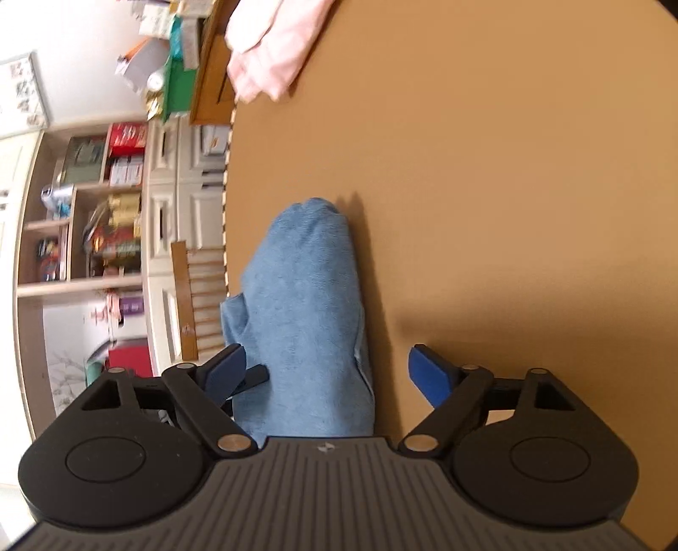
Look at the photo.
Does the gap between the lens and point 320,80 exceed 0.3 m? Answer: no
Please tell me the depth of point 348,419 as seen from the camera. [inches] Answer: approximately 6.6 in
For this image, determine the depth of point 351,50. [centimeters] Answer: approximately 18.0 cm
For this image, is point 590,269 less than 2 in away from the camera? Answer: no
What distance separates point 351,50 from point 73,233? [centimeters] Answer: approximately 141.4 cm
